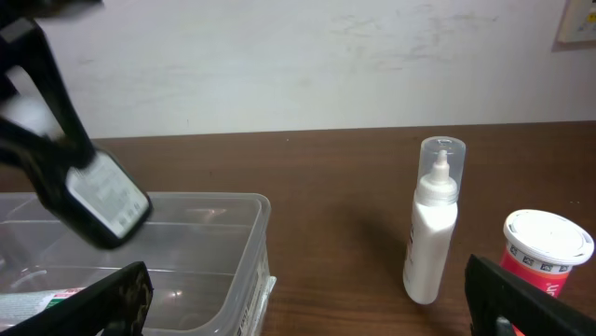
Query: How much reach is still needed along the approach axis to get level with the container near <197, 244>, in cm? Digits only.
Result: 17.4
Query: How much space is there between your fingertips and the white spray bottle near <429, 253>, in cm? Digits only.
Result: 17.5
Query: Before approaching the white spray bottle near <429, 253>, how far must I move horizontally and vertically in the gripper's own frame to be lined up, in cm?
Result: right: 10.3, down: 8.6
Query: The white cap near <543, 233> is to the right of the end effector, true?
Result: yep
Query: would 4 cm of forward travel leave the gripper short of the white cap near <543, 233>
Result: yep
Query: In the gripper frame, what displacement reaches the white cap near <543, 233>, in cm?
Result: right: 15.4, down: 4.4, forward: 8.1
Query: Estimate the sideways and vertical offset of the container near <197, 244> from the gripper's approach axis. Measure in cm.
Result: left: 10.0, down: 12.7
